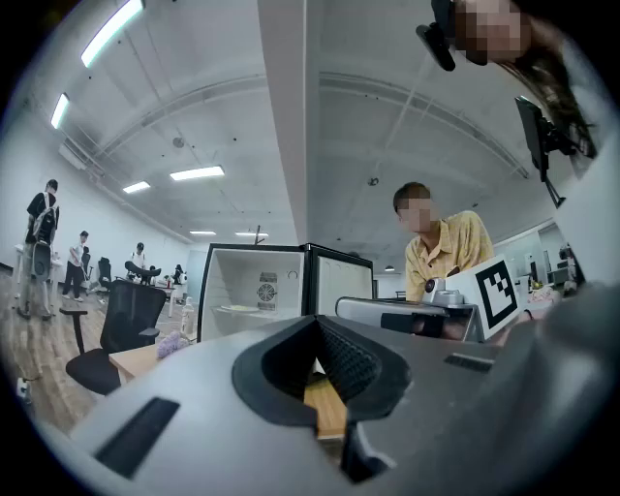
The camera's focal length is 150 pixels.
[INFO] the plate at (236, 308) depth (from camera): 50.5 cm.
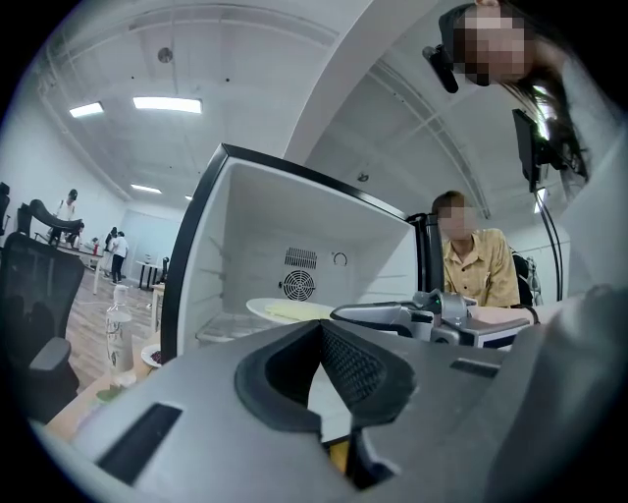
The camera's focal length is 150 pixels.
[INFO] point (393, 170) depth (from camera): 270.2 cm.
